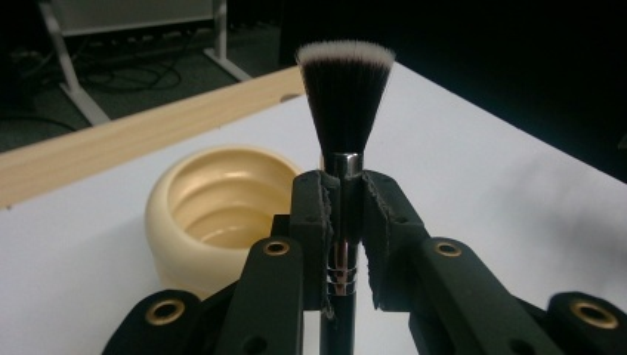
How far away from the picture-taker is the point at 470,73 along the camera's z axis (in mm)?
818

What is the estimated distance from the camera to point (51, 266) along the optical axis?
9.23 inches

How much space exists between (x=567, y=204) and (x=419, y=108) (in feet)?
0.777

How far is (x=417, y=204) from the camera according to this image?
35.7 cm

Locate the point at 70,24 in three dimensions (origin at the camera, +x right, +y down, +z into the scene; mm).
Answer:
(-1029, -649, 1347)

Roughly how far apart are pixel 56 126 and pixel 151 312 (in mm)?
1671

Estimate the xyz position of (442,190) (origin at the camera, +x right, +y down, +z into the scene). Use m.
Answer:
(0.155, 0.015, 0.384)

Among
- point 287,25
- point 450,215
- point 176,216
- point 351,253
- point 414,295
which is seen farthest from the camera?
point 287,25

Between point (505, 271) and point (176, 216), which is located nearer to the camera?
point (176, 216)

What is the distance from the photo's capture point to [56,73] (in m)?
1.550

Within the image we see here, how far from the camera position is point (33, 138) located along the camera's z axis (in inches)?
49.97

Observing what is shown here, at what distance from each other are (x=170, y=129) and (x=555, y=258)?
18.28 inches

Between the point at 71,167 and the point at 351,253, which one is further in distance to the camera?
the point at 71,167

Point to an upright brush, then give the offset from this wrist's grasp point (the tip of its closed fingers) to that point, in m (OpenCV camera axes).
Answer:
(343,111), offset (-0.002, -0.024, -0.033)

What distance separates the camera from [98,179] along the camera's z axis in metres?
0.297

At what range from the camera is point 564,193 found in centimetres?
42.5

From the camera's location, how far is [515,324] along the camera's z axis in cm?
5.0

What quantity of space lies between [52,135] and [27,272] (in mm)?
1394
